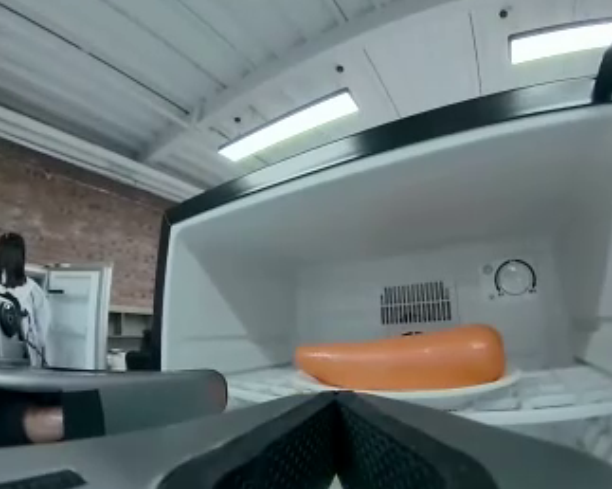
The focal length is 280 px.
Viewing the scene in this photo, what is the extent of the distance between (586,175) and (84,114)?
10.678 ft

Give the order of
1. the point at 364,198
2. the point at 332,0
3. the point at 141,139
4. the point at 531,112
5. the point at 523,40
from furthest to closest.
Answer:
the point at 141,139
the point at 332,0
the point at 523,40
the point at 364,198
the point at 531,112

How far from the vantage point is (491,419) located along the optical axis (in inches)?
5.26

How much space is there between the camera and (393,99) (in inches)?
87.43

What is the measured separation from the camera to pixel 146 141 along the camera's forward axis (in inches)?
106.98

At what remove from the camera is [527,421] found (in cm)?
11.5

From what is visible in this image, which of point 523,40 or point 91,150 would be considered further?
point 91,150

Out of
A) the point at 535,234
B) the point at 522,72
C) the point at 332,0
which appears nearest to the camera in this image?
the point at 535,234

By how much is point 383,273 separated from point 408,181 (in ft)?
0.665

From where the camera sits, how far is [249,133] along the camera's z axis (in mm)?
2160

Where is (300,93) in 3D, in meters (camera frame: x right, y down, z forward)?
(-0.063, -1.226, 2.192)

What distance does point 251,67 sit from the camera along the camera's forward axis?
1940 mm

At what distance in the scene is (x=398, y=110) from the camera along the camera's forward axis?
2361mm

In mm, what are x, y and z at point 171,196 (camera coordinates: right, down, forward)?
(-1502, -539, 3069)

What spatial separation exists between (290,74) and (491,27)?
1.406 meters

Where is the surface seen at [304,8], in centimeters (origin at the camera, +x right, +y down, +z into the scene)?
(-4.3, -144.7, 148.5)

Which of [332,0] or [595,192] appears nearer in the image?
[595,192]

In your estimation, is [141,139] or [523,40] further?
[141,139]

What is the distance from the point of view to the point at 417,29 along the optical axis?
1.550m

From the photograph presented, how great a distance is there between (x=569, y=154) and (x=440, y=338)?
0.145 meters

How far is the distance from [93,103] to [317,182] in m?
2.920

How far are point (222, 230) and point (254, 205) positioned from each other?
65mm

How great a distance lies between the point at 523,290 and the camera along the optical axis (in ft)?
0.859
